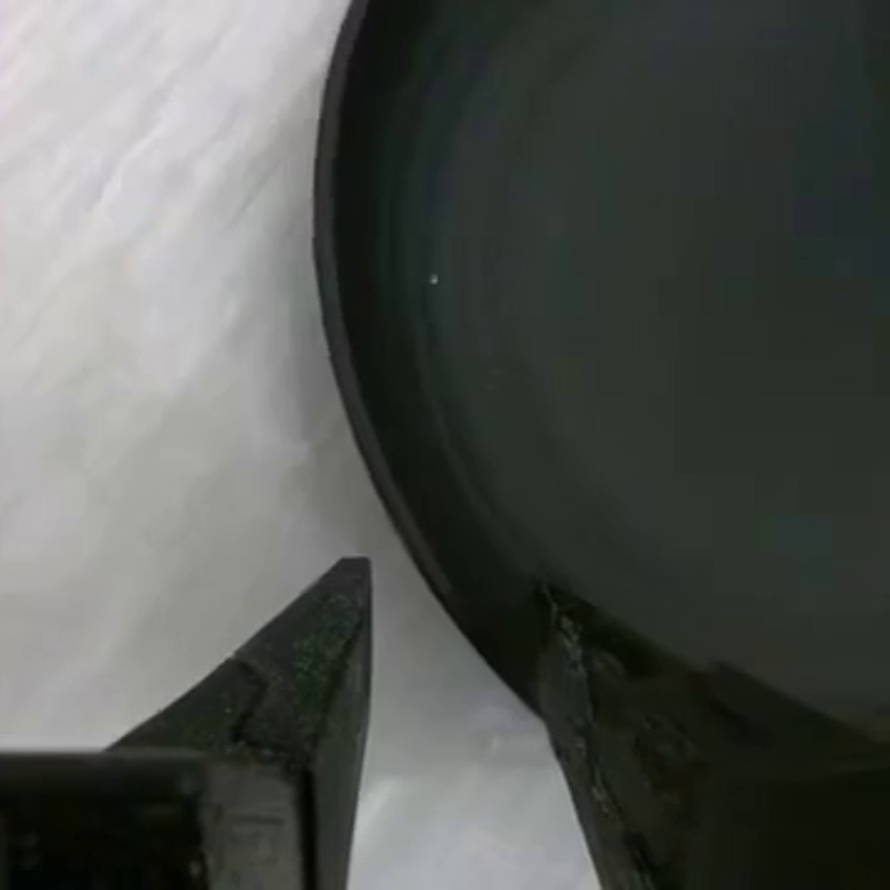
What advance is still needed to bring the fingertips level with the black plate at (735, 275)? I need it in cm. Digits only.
5.3
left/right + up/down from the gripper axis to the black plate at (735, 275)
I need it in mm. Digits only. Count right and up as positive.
58, 34
